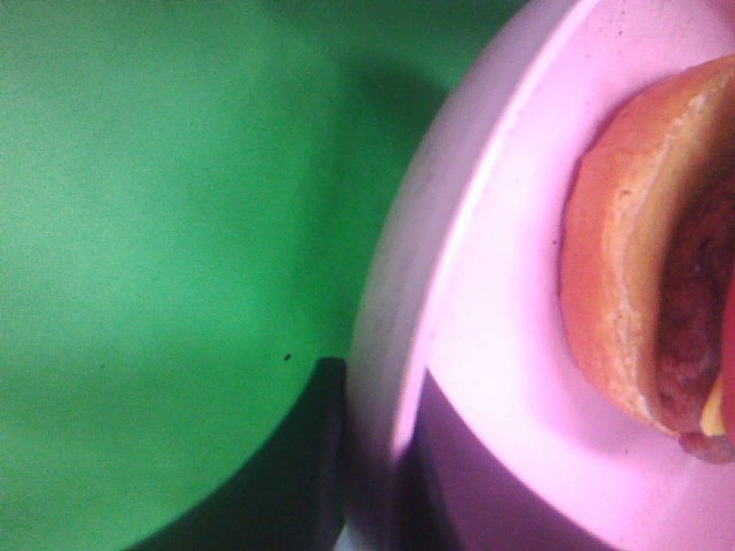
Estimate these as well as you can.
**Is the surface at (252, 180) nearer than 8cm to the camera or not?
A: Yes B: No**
B

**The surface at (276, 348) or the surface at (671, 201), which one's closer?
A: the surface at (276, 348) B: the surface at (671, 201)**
B

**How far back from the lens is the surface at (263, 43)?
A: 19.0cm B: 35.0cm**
A

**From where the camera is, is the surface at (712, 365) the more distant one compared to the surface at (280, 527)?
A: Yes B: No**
A

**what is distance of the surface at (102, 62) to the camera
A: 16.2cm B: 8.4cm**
A

